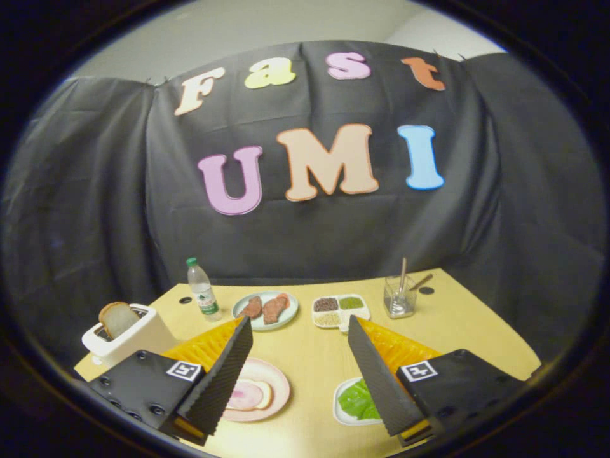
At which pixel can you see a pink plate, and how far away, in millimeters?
(275, 388), 285 millimeters

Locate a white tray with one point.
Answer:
[342,407]

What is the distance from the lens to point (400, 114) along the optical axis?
2.326 feet

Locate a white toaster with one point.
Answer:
(129, 337)

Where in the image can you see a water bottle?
(202, 289)

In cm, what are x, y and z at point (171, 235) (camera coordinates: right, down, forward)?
(-69.6, 2.9, 93.1)

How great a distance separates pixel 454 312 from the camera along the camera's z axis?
449mm

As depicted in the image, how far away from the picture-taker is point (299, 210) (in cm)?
85.0

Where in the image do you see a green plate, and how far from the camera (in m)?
(260, 326), 0.524 m

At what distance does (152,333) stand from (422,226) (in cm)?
98.4

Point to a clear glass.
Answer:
[400, 296]

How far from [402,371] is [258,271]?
91.9cm

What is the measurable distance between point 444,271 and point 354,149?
2.267 feet

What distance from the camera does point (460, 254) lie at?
764 millimetres

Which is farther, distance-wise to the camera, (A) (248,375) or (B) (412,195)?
(B) (412,195)

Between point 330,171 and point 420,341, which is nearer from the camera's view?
point 420,341

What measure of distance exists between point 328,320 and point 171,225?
914 mm

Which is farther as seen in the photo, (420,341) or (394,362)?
(420,341)

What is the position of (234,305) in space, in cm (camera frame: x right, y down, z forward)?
(-23.3, 28.2, 61.2)

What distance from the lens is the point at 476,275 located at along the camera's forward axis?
0.755 m

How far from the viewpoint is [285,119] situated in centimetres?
76.3

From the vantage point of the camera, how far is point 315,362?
1.231 feet

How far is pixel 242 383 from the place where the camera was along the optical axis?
0.961ft
